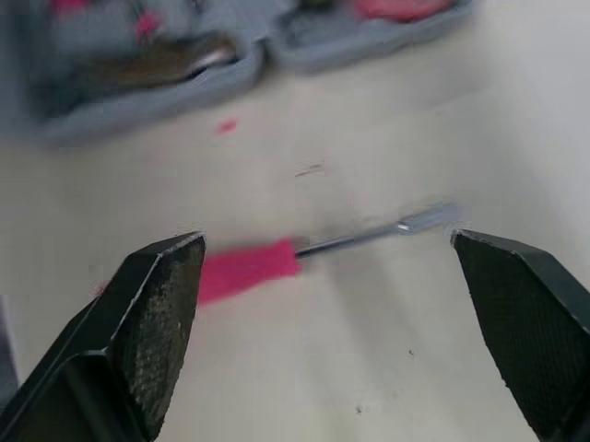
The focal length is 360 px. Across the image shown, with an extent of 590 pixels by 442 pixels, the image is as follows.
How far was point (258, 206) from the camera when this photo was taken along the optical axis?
0.178 m

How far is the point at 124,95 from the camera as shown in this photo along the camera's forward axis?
0.174m

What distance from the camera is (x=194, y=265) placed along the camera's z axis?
3.55 inches

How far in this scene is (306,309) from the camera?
168 millimetres

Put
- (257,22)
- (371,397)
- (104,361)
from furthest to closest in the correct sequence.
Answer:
(257,22) > (371,397) > (104,361)

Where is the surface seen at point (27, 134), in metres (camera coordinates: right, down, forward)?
(-0.120, -0.037, 0.162)

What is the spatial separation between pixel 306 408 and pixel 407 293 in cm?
6.9

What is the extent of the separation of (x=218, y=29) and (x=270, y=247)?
0.113m

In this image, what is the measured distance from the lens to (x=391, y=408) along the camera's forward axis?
0.158m

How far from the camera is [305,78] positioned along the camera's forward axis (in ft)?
0.625

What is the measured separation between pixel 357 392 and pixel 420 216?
0.089 metres

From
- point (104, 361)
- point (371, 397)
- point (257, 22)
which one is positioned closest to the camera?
point (104, 361)

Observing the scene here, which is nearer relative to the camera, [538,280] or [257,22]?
[538,280]

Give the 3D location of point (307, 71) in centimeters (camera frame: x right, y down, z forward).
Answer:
(0.7, -7.6, 18.9)

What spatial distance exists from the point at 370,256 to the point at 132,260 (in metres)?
0.126

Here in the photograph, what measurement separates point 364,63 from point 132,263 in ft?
0.560

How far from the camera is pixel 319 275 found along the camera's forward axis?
0.566ft

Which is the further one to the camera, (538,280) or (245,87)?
(245,87)

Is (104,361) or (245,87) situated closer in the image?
(104,361)

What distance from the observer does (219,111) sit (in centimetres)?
18.5

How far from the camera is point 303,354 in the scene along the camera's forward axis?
0.163 metres

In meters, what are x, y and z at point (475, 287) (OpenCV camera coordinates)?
(0.045, 0.017, 0.089)

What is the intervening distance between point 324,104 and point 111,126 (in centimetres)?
10.6
